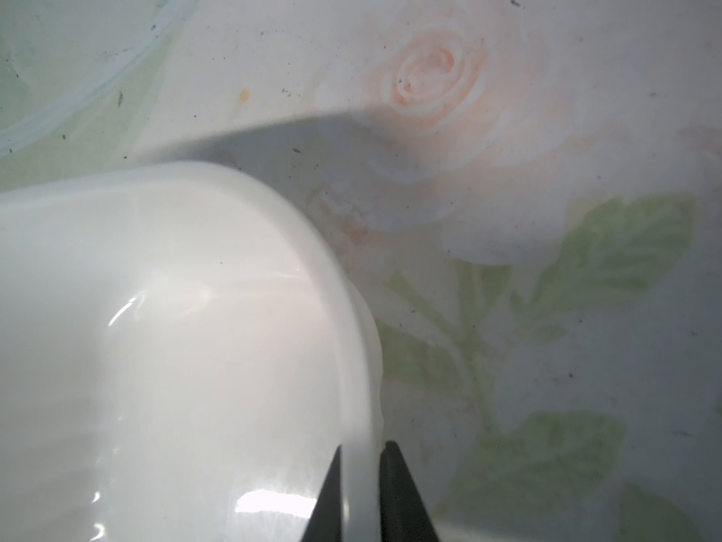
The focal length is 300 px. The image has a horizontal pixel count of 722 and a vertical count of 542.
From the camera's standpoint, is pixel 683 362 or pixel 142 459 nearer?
pixel 683 362

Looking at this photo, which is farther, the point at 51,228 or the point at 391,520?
the point at 51,228

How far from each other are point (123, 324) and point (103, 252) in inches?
1.61

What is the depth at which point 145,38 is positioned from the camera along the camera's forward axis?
0.180m

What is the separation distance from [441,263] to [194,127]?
0.143m

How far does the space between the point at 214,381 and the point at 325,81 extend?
5.30 inches

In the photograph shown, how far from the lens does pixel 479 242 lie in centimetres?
11.5

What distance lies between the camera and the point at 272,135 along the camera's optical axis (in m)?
0.147

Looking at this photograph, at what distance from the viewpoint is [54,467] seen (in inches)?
5.14

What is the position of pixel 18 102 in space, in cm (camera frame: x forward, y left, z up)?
(21.0, 23.3, 10.6)

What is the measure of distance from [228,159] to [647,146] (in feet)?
0.557

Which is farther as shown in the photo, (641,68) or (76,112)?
(76,112)

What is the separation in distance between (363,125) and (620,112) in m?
0.093

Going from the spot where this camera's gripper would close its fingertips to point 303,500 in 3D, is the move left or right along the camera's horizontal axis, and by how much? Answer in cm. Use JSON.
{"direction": "left", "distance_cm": 2.3}

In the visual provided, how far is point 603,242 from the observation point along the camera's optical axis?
10.4 cm

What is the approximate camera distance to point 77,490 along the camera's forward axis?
0.133 m

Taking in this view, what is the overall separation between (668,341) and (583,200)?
49mm

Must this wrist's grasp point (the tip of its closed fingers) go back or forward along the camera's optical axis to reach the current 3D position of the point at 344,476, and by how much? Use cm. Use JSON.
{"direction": "back", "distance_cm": 1.8}

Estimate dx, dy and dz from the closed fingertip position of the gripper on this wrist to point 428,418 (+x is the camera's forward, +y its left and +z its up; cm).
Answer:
(1.8, -2.5, 0.2)

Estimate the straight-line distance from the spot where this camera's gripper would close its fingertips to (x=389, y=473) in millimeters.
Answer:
18

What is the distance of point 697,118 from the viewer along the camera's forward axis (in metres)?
0.101

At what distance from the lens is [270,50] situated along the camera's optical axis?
0.503 feet

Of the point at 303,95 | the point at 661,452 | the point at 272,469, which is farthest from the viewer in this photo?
the point at 303,95

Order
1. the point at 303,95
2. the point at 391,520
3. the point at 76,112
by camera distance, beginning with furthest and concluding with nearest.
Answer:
the point at 76,112, the point at 303,95, the point at 391,520

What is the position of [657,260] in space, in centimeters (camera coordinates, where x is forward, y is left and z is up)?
(9.9, -9.6, 0.3)

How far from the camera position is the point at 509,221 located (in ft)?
0.370

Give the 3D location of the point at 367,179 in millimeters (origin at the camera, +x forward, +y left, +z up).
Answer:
(130, -3, 36)
